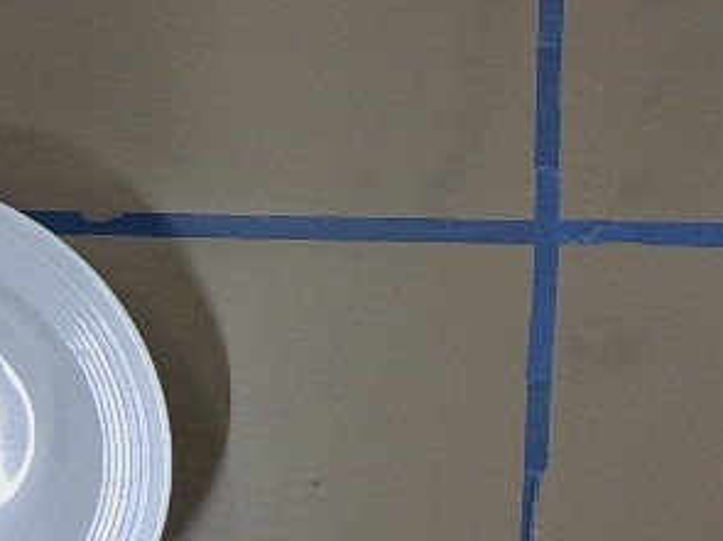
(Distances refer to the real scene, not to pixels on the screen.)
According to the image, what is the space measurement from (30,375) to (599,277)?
23.7 centimetres

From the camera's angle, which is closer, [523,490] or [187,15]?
[187,15]

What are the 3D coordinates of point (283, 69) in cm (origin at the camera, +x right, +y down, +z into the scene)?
(-3.2, -8.1, 45.7)

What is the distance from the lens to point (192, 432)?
491 millimetres

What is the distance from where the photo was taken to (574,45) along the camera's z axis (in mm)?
447

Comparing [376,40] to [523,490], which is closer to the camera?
[376,40]

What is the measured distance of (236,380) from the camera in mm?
485

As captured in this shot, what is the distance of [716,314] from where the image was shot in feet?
1.53

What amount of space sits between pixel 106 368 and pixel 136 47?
12.8 cm

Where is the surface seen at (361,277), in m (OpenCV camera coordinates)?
(0.000, 0.003, 0.472)

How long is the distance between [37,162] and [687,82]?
0.27 m

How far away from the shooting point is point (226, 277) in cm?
47.6

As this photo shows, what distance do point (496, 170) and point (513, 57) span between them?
0.05m

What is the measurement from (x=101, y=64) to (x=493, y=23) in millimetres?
159

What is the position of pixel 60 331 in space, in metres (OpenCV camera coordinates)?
(-0.118, 0.023, 0.456)

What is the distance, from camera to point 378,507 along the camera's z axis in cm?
49.2

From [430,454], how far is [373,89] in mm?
156

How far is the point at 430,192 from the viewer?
1.519ft

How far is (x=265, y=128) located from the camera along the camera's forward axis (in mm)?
462

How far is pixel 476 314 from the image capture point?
472 mm
